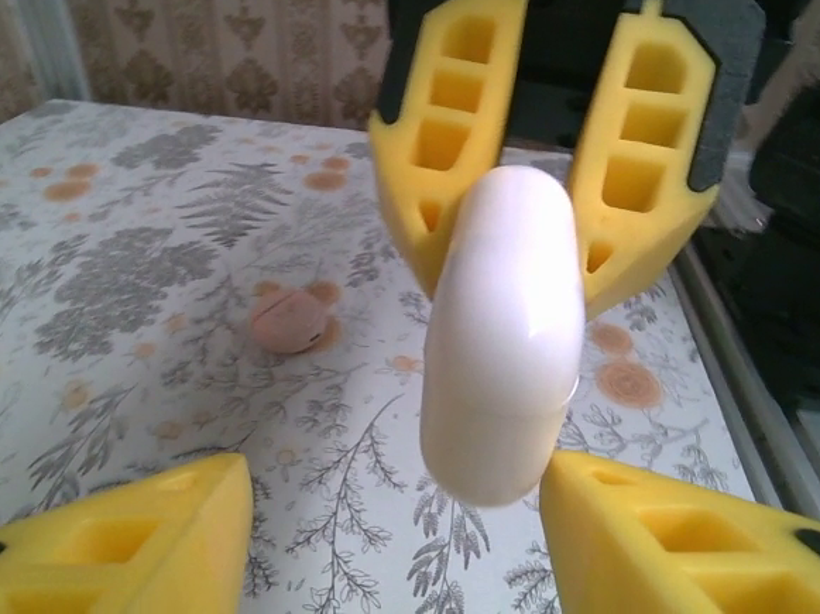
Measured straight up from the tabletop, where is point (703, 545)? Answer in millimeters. 182 millimeters
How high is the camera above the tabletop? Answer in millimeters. 248 millimeters
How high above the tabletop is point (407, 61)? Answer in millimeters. 216 millimeters
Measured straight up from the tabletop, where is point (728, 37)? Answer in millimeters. 226 millimeters
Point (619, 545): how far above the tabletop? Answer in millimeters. 187 millimeters
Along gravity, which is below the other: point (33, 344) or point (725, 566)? Point (33, 344)
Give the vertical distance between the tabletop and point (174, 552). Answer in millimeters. 184 millimeters
